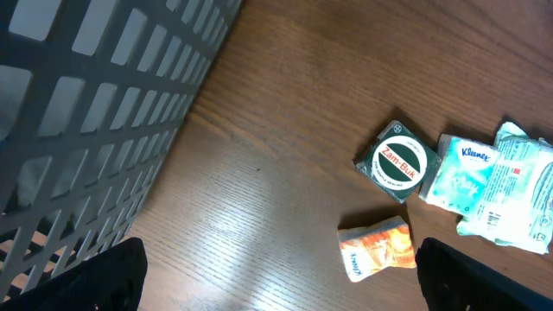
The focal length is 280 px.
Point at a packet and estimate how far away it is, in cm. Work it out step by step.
Location: (375, 245)
Opposite edges: (342, 257), (411, 240)
Apparent span = √((411 − 342)² + (257 − 240)²) = 71 px
Actual span ≈ 7.3 cm
Depth = focal length × actual span / apparent span = 280 × 7.3 / 71 = 28.8 cm
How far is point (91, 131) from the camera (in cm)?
14.6
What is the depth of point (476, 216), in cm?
28.6
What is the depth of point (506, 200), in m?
0.278
